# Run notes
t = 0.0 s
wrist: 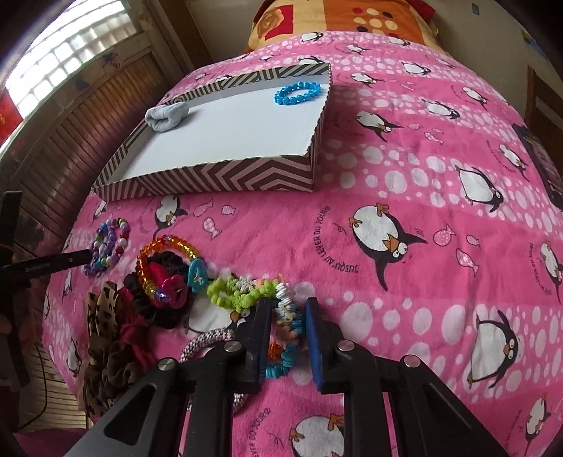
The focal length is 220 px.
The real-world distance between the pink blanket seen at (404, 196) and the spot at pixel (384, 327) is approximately 0.096 metres.
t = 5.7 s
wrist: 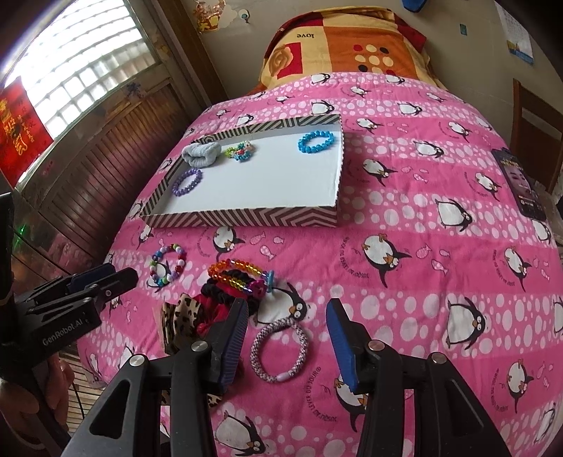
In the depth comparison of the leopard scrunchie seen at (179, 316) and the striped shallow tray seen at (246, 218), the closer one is the leopard scrunchie.
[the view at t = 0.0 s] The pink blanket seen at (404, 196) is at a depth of 0.140 metres.
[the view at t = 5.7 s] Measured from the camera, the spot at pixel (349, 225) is 0.240 metres away.
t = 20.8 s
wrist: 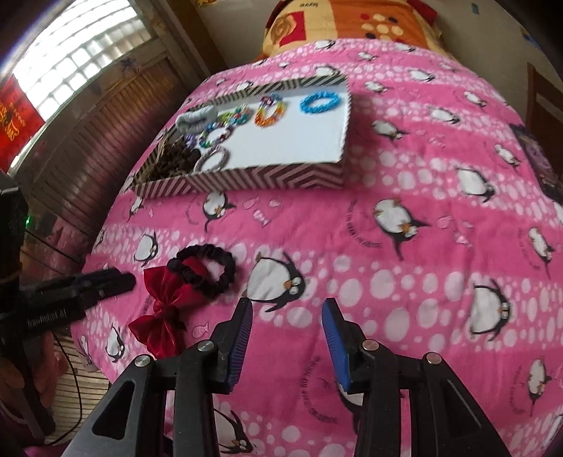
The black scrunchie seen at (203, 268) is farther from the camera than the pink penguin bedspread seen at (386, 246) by 0.035 metres.
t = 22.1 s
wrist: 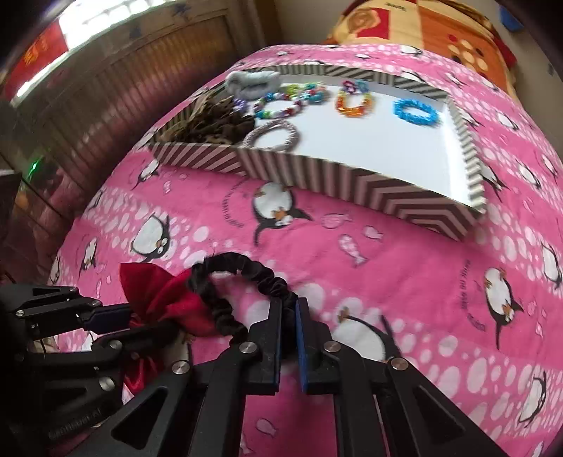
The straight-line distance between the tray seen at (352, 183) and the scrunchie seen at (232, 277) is 0.100 metres.
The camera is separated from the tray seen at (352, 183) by 0.130 metres.
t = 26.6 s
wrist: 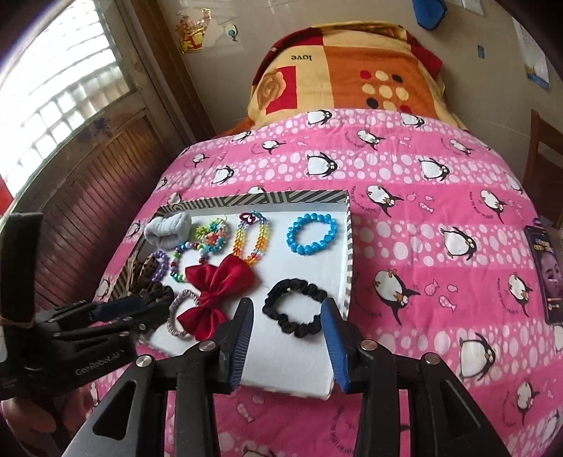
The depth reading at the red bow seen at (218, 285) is 0.237 metres.
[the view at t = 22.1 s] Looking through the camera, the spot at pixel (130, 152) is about 0.281 metres away.
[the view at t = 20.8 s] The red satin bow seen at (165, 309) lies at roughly 0.180 metres from the camera.
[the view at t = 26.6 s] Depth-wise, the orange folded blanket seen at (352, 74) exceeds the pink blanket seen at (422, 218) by 0.131 metres.
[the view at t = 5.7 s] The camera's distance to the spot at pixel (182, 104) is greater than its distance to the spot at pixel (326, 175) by 0.340 metres.
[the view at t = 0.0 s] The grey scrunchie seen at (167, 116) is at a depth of 0.266 metres.
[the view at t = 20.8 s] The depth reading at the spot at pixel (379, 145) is 0.212 metres.
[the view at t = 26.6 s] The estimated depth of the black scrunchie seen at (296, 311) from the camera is 0.217 metres.
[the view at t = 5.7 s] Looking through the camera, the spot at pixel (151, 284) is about 0.277 metres away.
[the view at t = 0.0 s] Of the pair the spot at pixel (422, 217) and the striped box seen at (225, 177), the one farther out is the striped box seen at (225, 177).
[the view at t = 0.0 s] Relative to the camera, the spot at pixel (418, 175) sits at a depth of 0.146 metres.
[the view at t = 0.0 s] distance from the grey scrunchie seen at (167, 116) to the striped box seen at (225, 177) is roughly 0.239 metres
